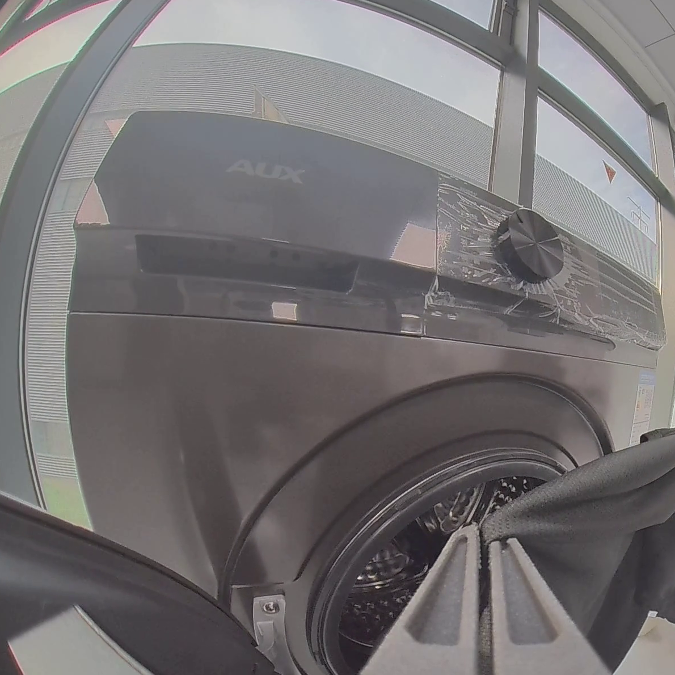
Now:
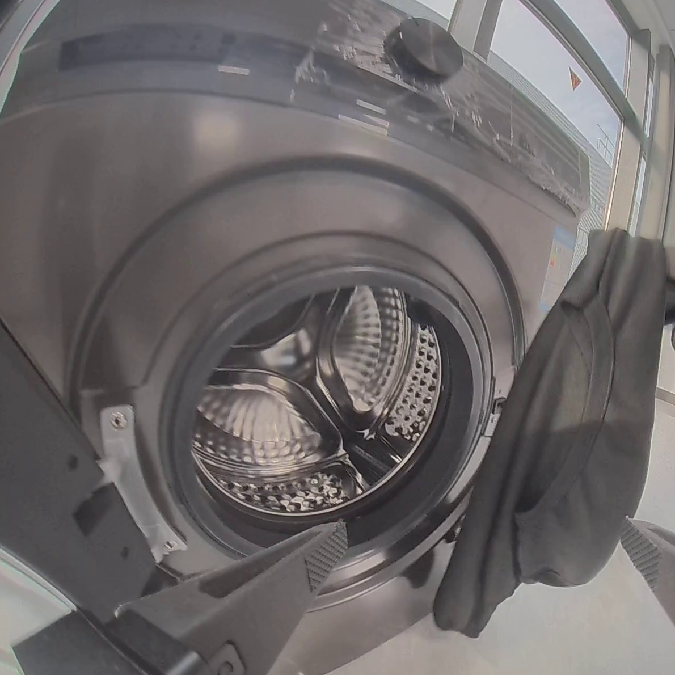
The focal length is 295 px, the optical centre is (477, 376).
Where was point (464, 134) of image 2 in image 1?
[567, 323]
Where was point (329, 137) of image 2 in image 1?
[458, 359]
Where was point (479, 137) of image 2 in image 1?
[579, 321]
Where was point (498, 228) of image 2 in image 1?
[595, 395]
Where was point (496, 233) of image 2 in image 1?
[593, 400]
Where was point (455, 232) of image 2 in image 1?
[561, 411]
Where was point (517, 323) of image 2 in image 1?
hidden
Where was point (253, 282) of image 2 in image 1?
[397, 495]
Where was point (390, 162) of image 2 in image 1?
[509, 369]
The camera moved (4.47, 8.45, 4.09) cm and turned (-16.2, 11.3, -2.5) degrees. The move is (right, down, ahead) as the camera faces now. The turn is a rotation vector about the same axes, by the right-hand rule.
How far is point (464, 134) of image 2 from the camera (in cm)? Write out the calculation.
Same point in image 1: (567, 323)
Lens distortion: too large to triangulate
Depth by eye: about 20.1 cm
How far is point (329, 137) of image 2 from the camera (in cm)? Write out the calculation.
Same point in image 1: (458, 359)
Lens distortion: too large to triangulate
Depth by eye: about 14.3 cm
